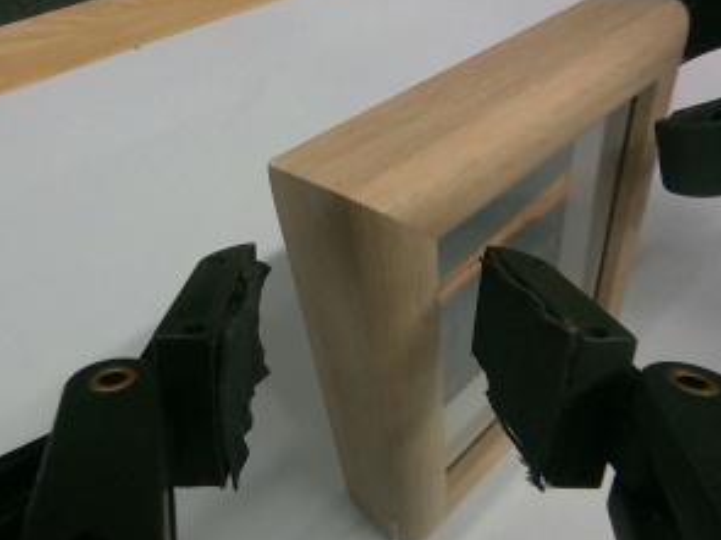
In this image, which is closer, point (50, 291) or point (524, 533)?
point (524, 533)

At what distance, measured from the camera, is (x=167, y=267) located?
216 millimetres

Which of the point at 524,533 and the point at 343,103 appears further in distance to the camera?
the point at 343,103

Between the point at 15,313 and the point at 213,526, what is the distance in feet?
0.365

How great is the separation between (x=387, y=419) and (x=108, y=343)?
12.2cm

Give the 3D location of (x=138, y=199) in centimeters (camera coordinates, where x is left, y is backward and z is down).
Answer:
(10.1, -23.4, -3.2)

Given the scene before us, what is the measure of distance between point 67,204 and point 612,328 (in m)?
0.227

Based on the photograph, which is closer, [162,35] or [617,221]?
[617,221]

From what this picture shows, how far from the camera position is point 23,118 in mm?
253

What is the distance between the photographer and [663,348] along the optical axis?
0.754ft

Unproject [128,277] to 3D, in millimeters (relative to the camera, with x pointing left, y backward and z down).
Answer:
(95, -210, 3)

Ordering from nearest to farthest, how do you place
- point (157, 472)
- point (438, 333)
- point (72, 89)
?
point (157, 472), point (438, 333), point (72, 89)

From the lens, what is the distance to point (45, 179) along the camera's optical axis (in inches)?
9.15

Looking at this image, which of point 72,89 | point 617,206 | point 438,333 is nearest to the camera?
point 438,333

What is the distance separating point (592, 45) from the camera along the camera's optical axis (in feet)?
0.426

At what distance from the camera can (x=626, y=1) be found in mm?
148

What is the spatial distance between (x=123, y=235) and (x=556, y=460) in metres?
0.199

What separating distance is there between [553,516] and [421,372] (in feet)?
0.366

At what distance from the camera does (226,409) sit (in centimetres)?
7.8

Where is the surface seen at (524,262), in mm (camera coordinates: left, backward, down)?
(-28, -92, -1)

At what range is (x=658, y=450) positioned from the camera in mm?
63

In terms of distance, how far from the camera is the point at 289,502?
17.1 cm

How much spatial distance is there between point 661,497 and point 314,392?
5.52 inches
